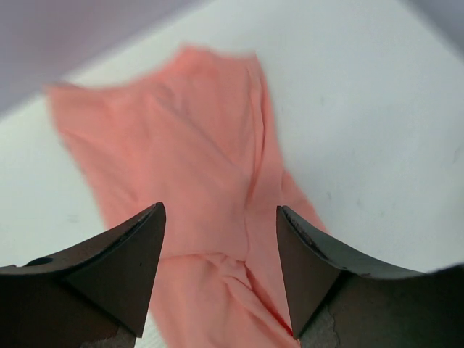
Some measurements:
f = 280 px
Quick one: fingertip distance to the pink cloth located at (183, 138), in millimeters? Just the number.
174
